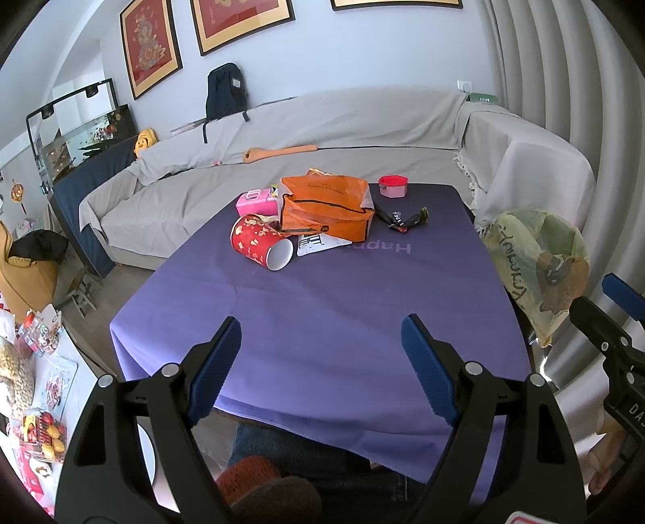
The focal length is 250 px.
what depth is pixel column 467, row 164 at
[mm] roughly 720 millimetres
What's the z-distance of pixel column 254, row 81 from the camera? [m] roughly 1.205 metres
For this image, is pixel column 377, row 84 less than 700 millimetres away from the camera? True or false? false
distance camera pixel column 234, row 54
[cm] roughly 109.7 centimetres
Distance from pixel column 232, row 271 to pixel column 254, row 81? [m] roughly 1.405 metres
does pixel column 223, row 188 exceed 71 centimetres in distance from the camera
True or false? true
